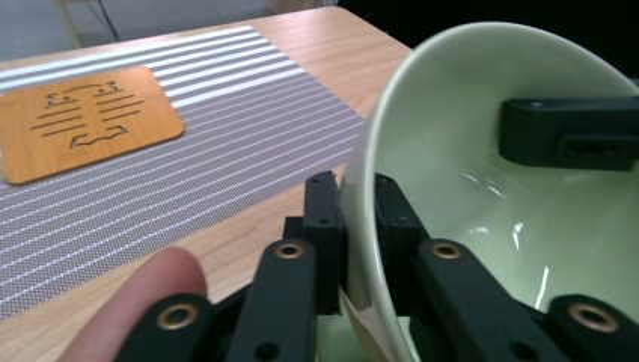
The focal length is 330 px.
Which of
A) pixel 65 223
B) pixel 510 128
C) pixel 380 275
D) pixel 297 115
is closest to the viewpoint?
pixel 380 275

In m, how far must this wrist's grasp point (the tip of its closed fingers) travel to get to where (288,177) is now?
0.173

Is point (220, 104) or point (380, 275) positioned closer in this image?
point (380, 275)

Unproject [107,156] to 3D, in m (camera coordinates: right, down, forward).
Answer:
(-0.179, -0.021, 0.276)

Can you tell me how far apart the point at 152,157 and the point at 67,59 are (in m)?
0.211

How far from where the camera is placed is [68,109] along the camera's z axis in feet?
1.025

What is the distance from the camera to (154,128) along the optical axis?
30.3cm

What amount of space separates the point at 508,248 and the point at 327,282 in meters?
0.120

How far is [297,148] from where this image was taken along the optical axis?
12.09 inches

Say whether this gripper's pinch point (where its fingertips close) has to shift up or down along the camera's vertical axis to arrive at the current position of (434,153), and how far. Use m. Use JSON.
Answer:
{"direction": "up", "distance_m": 0.019}

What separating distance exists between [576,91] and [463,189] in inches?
2.43

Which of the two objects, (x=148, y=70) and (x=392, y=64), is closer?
(x=148, y=70)

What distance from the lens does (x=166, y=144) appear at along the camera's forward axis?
296 mm

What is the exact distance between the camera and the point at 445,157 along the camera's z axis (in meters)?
0.146

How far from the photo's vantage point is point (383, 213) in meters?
0.079

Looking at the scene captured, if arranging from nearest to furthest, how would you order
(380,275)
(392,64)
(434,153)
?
(380,275)
(434,153)
(392,64)

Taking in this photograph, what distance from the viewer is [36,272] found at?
208 millimetres

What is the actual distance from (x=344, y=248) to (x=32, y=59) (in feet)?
1.532

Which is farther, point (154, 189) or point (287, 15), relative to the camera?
point (287, 15)

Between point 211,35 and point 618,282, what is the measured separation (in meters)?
0.479

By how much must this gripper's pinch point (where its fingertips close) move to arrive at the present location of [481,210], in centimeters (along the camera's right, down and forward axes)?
(6.9, 0.8, 4.5)

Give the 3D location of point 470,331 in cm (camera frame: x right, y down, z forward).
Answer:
(2.4, 2.4, 5.1)

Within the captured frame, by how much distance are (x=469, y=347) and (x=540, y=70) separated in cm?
9.5

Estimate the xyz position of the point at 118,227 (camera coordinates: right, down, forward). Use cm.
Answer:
(-14.5, 3.4, 23.5)

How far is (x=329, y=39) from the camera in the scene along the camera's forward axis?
0.470 m

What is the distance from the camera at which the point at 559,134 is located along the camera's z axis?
0.093 metres

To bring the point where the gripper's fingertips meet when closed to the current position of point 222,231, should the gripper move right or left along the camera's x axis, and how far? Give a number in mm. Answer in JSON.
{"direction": "left", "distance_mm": 81}
